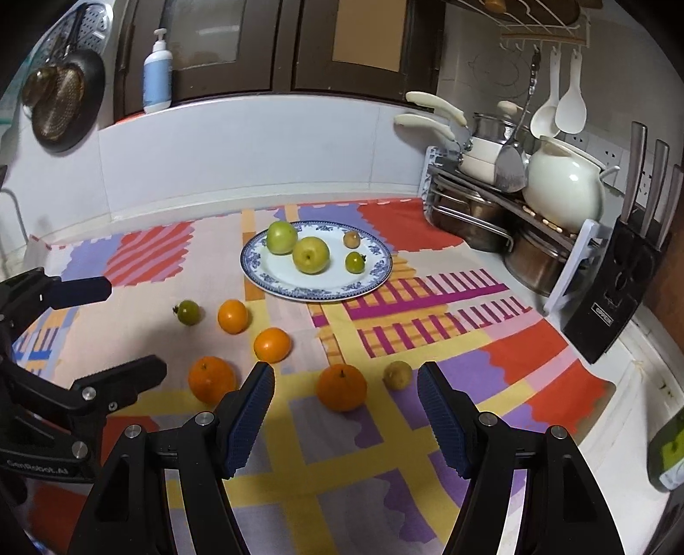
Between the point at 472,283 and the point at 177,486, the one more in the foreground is the point at 177,486.
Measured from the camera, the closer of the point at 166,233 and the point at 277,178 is the point at 166,233.
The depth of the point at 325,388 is 7.6 inches.
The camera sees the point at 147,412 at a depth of 6.6 inches.
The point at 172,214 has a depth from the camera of 17.8 inches.
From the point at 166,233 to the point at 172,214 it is 1.8 inches.
